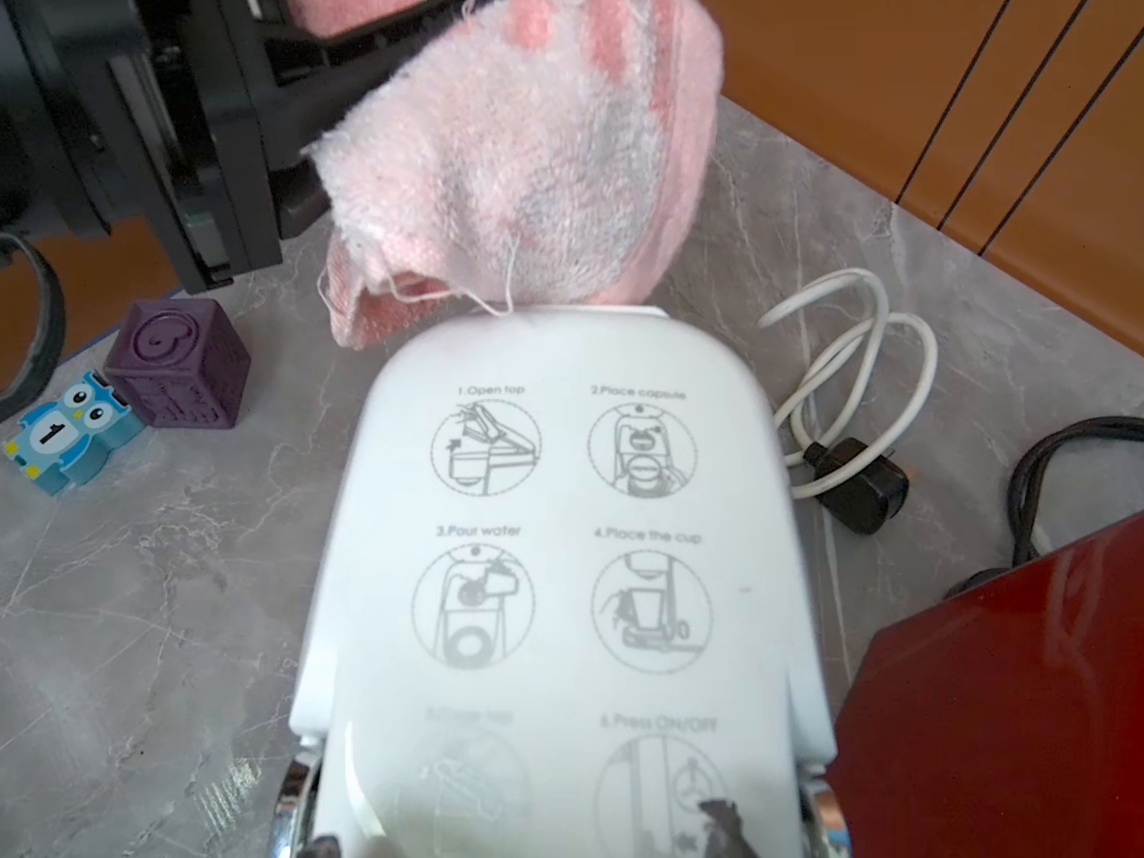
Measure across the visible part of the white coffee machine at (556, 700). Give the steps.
Physical span ≈ 9.4 cm
Edge pixels: (294, 700), (827, 700)
Span in pixels = 827 − 294 = 533 px
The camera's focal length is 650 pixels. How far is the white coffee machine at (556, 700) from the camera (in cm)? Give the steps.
Distance from the camera = focal length × physical span ÷ span in pixels = 650 × 9.4 ÷ 533 = 11.5 cm
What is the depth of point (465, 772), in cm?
10.6
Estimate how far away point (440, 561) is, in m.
0.124
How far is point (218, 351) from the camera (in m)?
0.402
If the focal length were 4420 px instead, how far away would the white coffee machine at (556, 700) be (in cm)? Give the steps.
Distance from the camera = focal length × physical span ÷ span in pixels = 4420 × 9.4 ÷ 533 = 78.0 cm
